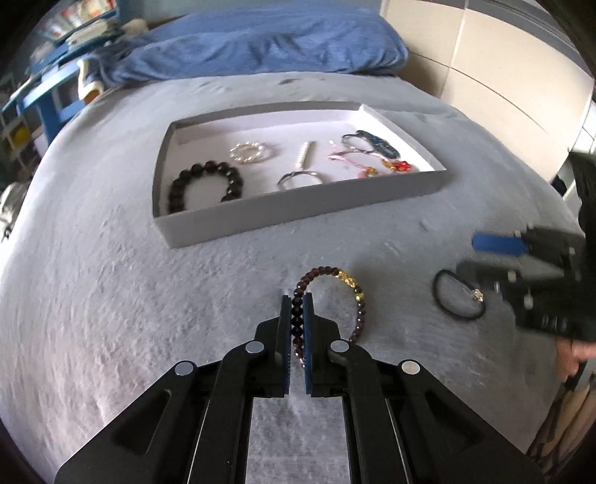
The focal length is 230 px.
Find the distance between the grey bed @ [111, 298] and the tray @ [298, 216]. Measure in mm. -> approximately 167 millimeters
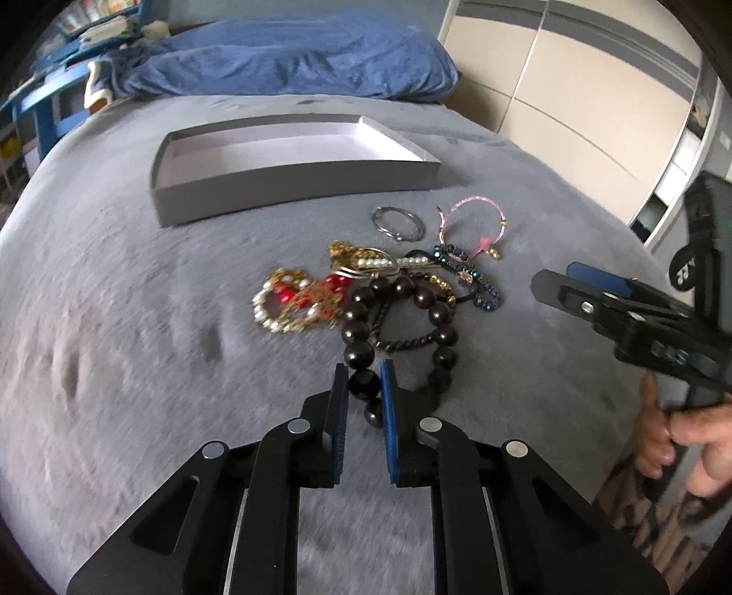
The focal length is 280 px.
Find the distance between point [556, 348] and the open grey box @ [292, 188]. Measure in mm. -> approximately 251 millimeters
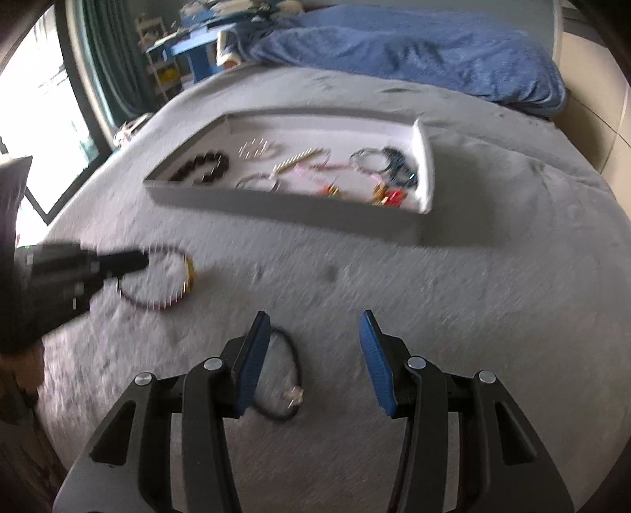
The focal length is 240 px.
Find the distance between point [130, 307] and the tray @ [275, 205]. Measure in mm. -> approximately 156 millimeters
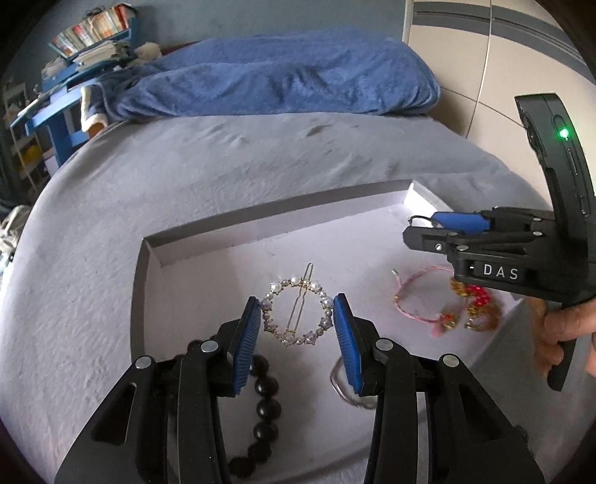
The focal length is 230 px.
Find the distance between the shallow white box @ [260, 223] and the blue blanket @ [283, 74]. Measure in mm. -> approximately 687 millimeters
